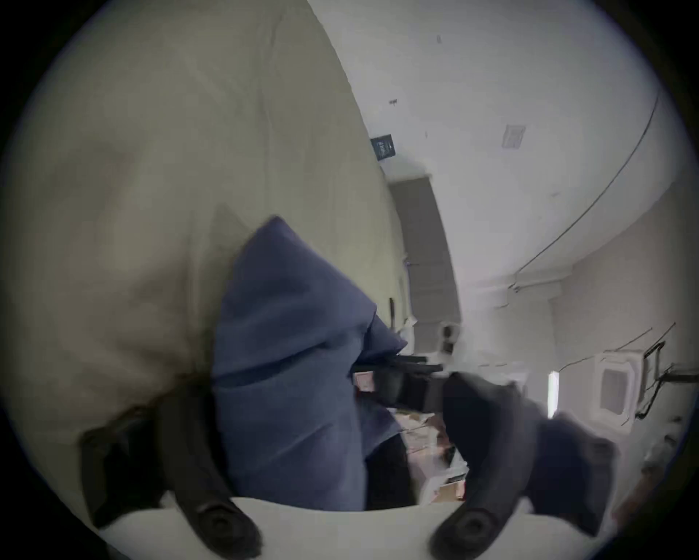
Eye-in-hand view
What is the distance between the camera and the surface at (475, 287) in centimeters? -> 374.1 centimetres
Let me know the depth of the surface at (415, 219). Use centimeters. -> 117.7 centimetres
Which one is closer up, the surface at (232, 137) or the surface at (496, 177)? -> the surface at (232, 137)
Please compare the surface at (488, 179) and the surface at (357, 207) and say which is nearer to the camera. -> the surface at (357, 207)
